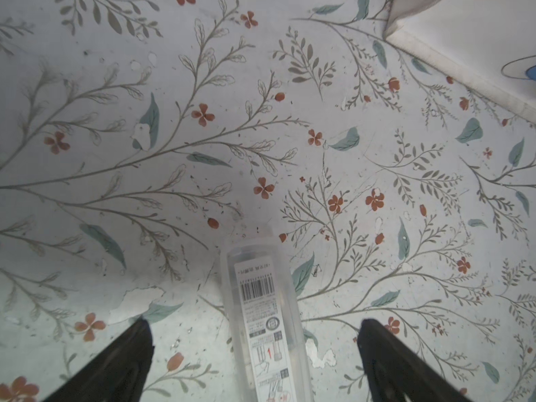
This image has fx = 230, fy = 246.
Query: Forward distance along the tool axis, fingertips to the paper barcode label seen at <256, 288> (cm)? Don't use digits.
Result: Four centimetres.
